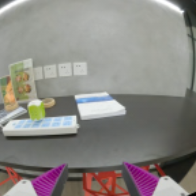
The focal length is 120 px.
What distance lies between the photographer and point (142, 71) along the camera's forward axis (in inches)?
32.60

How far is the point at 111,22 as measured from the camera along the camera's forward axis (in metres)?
0.699

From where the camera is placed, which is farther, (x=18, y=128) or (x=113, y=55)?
(x=113, y=55)

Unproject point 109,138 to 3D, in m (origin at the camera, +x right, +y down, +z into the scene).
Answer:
(0.041, 0.136, 0.393)

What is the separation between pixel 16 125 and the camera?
39.6cm

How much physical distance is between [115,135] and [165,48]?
82.3cm

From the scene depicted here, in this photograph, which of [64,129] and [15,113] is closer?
[64,129]

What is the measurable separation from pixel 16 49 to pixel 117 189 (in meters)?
1.691

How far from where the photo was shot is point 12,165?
25.7 centimetres

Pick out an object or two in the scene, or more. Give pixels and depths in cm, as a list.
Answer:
- leaning card (22, 78): 69.9 cm
- long dark table (143, 129): 43.4 cm
- white book (101, 105): 61.3 cm
- small orange toy (10, 97): 59.4 cm
- green cup (36, 109): 40.3 cm

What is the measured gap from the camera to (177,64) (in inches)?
32.68

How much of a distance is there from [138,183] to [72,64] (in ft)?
2.523

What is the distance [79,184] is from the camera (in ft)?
3.666

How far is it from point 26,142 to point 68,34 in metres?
0.683

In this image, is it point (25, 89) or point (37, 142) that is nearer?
point (37, 142)

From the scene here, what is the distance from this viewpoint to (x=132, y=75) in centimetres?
83.3

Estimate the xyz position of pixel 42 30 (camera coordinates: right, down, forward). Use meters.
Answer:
(-0.365, -0.490, 0.662)

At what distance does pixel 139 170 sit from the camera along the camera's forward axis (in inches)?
4.37
